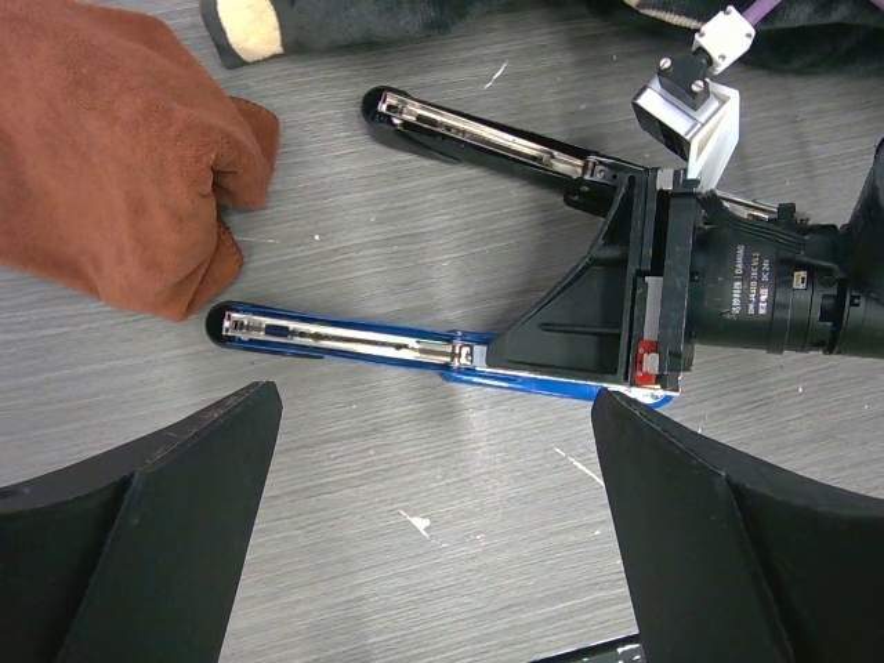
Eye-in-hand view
forward end effector travel left to the brown cloth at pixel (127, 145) = 0.139 metres
the brown cloth left-right relation to gripper = left
